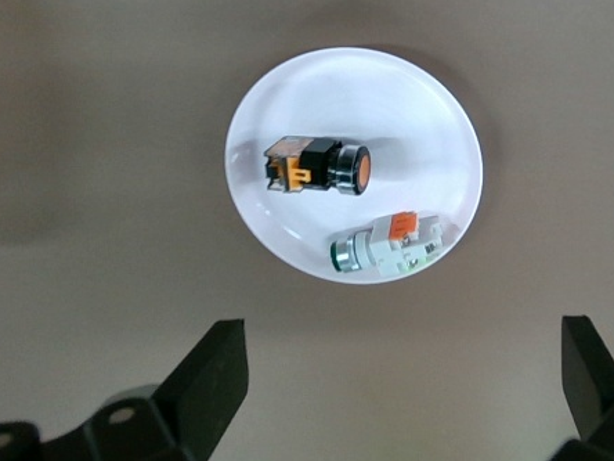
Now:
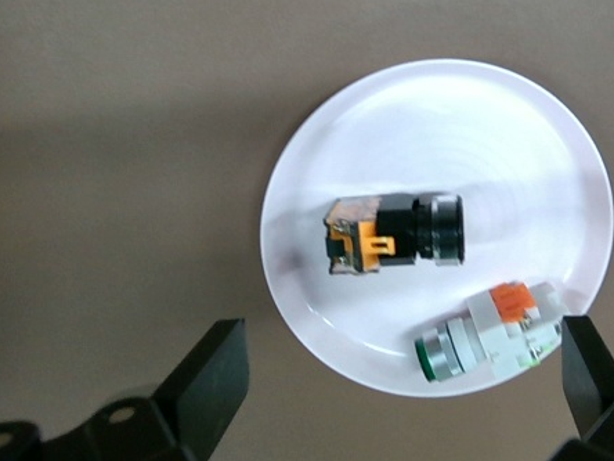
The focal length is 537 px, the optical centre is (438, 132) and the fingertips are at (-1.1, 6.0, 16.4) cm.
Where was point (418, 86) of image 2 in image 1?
[345, 64]
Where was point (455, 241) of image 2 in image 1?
[350, 179]
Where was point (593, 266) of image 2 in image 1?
[468, 209]
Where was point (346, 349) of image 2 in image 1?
[287, 241]
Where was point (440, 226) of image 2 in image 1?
[342, 167]
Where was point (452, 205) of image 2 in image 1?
[354, 153]
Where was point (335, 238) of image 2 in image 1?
[272, 165]
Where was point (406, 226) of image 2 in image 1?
[318, 164]
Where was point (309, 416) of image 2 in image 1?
[260, 282]
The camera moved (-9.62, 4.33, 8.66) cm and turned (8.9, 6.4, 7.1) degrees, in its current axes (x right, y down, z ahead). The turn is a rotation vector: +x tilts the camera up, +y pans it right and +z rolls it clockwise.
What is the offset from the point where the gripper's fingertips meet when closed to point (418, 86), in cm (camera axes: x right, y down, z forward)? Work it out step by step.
Same point in image 1: (345, 64)
Lens distortion: small
Without the rotation = (345, 64) rotated by (-8.9, -6.4, -7.1) degrees = (280, 163)
Disparity in x = 280 - 418 = -138 px
Pixels from centre = 280 - 438 = -158 px
Depth = (focal length * move right - pixels from centre * move ahead) / disparity = (537 * (-9.62) - (-158) * 8.66) / (-138) = (-5165.94 - (-1368.28)) / (-138) = -3797.66 / (-138) = 27.5 cm
Right of the camera = (x - centre x) * depth / focal length = (418 - 438) * 27.5 / 537 = -1.0 cm
Down from the camera = (y - centre y) * depth / focal length = (86 - 132) * 27.5 / 537 = -2.4 cm
Offset = (right, down, depth) - fingertips = (-1.0, -2.4, 27.5) - (-1.1, 6.0, 16.4) = (0.1, -8.4, 11.1) cm
If I closed now, would that point be between the fingertips? no
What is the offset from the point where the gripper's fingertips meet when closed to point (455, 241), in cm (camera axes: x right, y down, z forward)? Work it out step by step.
Same point in image 1: (350, 179)
Lens distortion: small
Without the rotation = (350, 179) rotated by (-8.9, -6.4, -7.1) degrees = (296, 282)
Disparity in x = 296 - 455 = -159 px
Pixels from centre = 296 - 438 = -142 px
Depth = (focal length * move right - pixels from centre * move ahead) / disparity = (537 * (-9.62) - (-142) * 8.66) / (-159) = (-5165.94 - (-1229.72)) / (-159) = -3936.22 / (-159) = 24.8 cm
Right of the camera = (x - centre x) * depth / focal length = (455 - 438) * 24.8 / 537 = 0.8 cm
Down from the camera = (y - centre y) * depth / focal length = (241 - 132) * 24.8 / 537 = 5.0 cm
Offset = (right, down, depth) - fingertips = (0.8, 5.0, 24.8) - (-1.1, 6.0, 16.4) = (1.9, -1.0, 8.4) cm
If I closed now, would that point be between the fingertips? no
